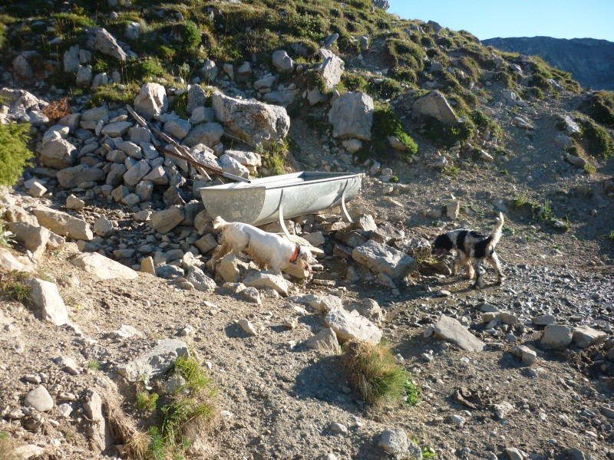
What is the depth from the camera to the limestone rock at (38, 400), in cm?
371.7
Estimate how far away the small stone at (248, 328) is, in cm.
557.0
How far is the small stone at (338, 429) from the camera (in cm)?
460.2
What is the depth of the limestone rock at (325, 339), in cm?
566.0
